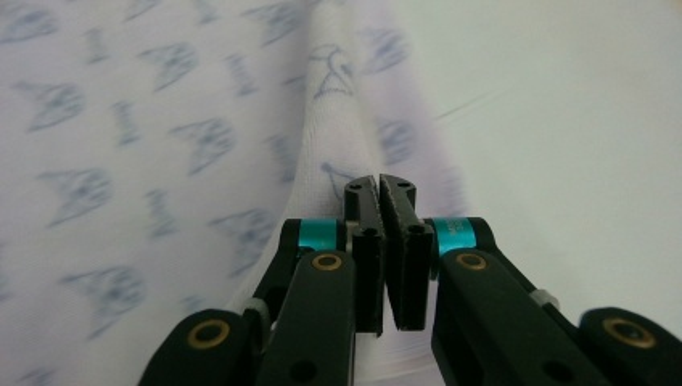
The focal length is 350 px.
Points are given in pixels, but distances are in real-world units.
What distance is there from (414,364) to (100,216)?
0.491 ft

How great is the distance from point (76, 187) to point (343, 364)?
167 mm

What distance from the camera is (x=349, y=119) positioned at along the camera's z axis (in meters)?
0.165

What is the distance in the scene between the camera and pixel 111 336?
139 millimetres

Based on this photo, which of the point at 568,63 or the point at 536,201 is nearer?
the point at 536,201

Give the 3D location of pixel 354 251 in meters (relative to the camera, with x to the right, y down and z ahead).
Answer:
(0.003, 0.014, 0.081)

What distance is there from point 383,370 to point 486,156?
11.0 cm

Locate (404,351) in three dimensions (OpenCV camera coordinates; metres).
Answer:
(0.026, 0.064, 0.140)

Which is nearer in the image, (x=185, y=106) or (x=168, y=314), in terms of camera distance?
(x=168, y=314)

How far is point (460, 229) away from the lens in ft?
0.279

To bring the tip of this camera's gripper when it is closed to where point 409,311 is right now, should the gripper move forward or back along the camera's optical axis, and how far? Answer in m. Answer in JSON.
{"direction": "back", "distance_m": 0.029}

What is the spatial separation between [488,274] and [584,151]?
0.149m

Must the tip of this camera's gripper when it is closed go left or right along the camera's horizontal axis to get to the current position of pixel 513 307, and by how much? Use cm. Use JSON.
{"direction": "right", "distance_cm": 2.0}

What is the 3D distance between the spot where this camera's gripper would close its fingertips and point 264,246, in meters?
0.057

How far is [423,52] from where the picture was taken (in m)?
0.192

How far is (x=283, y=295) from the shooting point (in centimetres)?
7.5

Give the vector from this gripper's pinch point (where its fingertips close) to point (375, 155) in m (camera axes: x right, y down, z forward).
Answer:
(0.008, -0.025, 0.057)

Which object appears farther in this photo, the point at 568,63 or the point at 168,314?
the point at 568,63

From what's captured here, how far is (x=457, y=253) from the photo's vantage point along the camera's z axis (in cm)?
7.4

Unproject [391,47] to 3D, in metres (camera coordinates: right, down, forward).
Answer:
(0.028, -0.080, 0.192)

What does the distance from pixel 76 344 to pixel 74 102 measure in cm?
11.5

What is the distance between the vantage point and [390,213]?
0.095m

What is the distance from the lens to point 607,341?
0.052 m

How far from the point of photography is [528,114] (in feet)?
0.597

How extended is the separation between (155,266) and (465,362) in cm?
13.1
